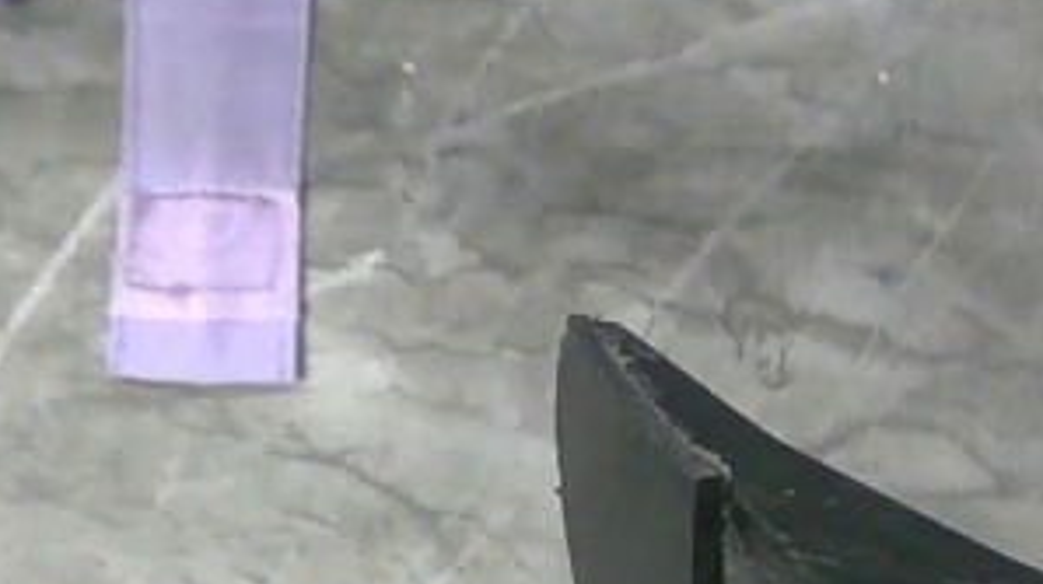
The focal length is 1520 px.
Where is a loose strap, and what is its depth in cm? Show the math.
Position in the image: (215, 134)
Endpoints: (124, 92), (306, 98)
Size in pixels = sqrt((306 - 124)**2 + (98 - 92)**2) = 182 px
Physical size ~ 2.9 cm
Depth = focal length * physical size / size in pixels = 1520 * 2.9 / 182 = 24.2 cm
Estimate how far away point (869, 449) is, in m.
0.203
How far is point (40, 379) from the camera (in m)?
0.232
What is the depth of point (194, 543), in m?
0.223
